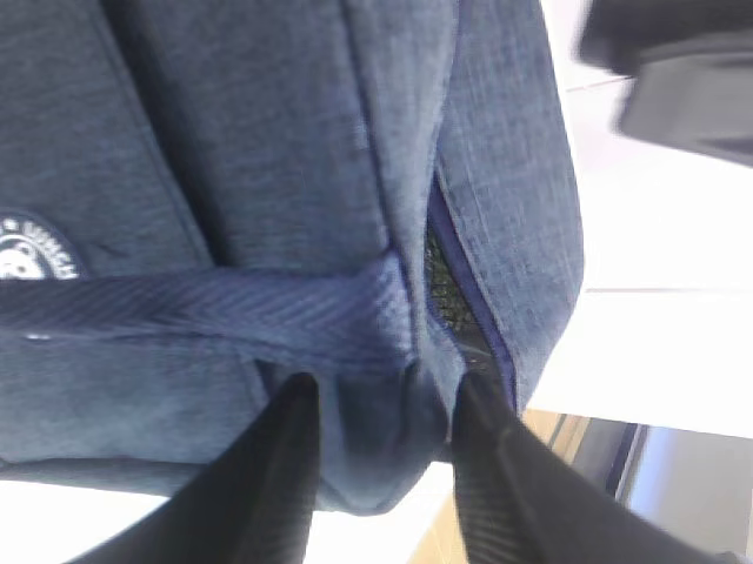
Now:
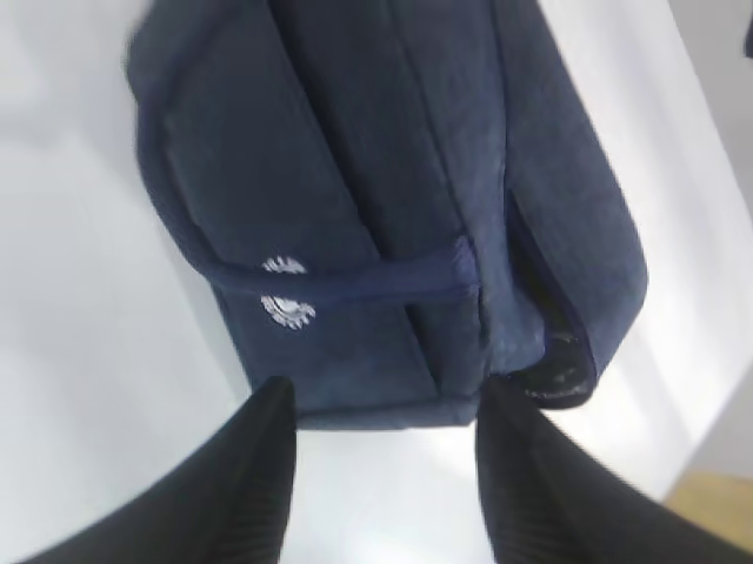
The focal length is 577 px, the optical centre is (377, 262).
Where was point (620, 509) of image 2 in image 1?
on the gripper
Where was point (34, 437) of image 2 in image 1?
out of view
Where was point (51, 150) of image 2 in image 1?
out of view
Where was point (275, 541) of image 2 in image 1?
on the gripper
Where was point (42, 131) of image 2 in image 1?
out of view
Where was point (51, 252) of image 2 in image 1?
out of view
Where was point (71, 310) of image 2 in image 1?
out of view
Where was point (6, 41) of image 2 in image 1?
out of view
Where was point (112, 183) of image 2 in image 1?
out of view
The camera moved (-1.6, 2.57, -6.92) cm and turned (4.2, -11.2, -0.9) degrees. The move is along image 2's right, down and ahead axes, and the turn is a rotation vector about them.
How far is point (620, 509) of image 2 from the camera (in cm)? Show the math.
Same point in image 1: it moves with the camera, so can't triangulate
Estimated depth ~ 7.2 cm
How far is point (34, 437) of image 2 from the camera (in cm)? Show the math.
Same point in image 1: out of view, so can't triangulate
Estimated depth ~ 25.1 cm
